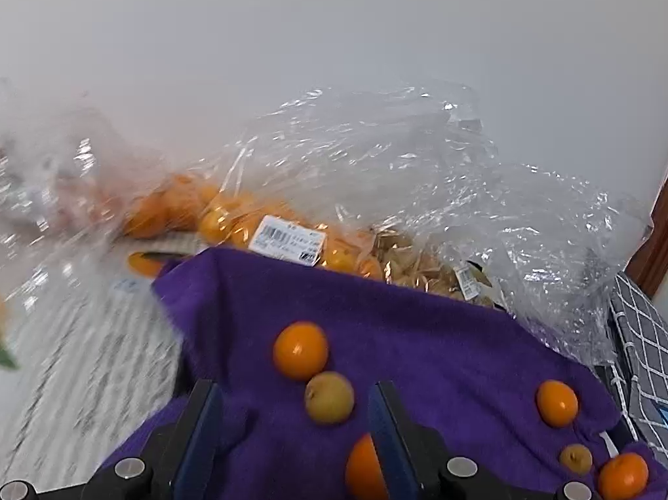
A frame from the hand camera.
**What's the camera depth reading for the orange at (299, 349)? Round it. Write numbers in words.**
Twenty-two centimetres.

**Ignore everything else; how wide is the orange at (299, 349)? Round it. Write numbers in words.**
Three centimetres.

